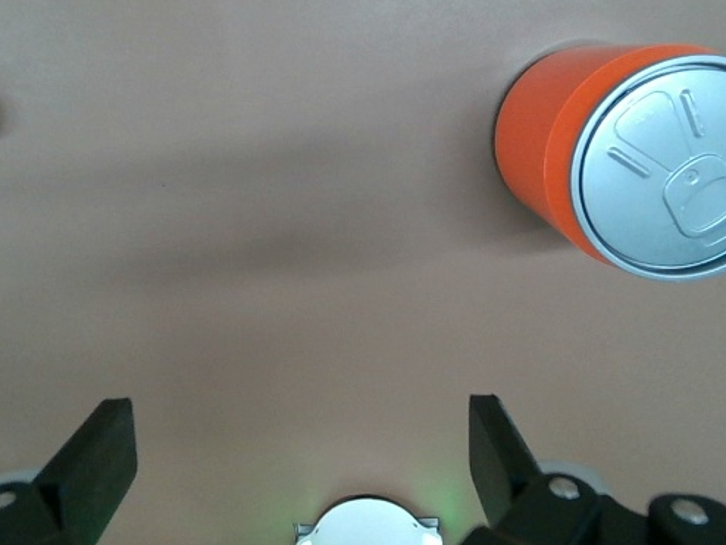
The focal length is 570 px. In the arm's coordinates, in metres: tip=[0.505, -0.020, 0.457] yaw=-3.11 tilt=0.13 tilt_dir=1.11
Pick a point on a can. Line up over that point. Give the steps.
Can: pixel (662, 152)
Going straight down, the gripper lands at: (352, 154)
Error right in the picture ≈ 0.223 m
Error up in the picture ≈ 0.032 m
Picture right, in the arm's axes = (cos(yaw), sin(yaw)) = (cos(-3.11), sin(-3.11)) = (-1.000, -0.032)
Picture up, in the arm's axes = (-sin(yaw), cos(yaw)) = (0.032, -1.000)
Move = error right × picture right + error up × picture up = 0.223 × (-1.000, -0.032) + 0.032 × (0.032, -1.000) = (-0.222, -0.039) m
Target = tip + move = (0.505, -0.020) + (-0.222, -0.039) = (0.283, -0.059) m
Length of the move = √((-0.222)² + (-0.039)²) = 0.225 m
Lined up already (within 0.02 m)? 0.225 ≥ 0.02, so no
